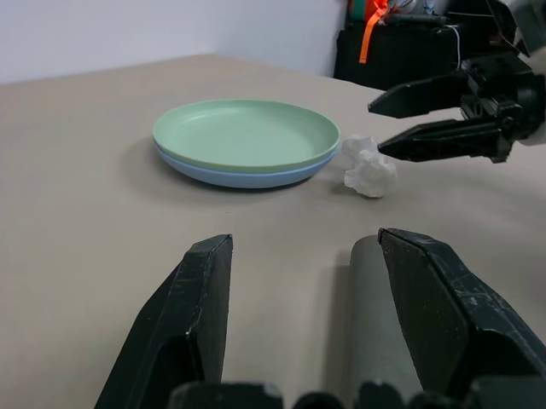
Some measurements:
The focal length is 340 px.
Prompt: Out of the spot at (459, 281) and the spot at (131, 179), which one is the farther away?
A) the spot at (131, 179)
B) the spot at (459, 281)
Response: A) the spot at (131, 179)

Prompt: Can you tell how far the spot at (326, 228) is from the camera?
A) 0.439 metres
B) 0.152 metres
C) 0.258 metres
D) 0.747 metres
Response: C) 0.258 metres

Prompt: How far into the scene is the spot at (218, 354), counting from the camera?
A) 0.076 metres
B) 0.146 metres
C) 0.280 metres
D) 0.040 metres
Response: A) 0.076 metres

